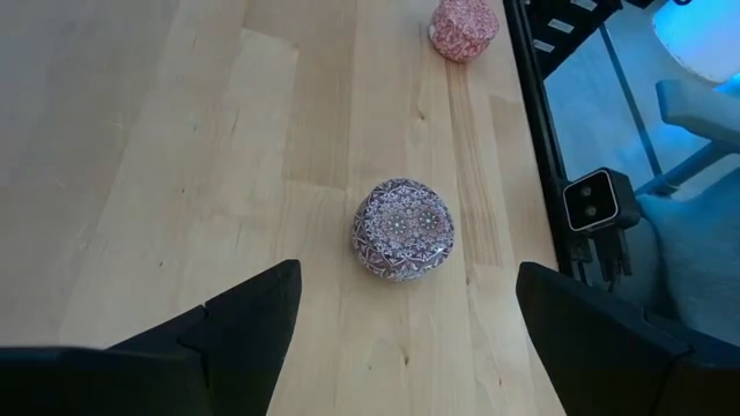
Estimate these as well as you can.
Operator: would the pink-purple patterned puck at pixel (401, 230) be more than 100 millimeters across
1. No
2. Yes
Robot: 1
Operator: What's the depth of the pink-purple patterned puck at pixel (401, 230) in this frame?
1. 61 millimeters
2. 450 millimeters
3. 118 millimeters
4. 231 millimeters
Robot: 4
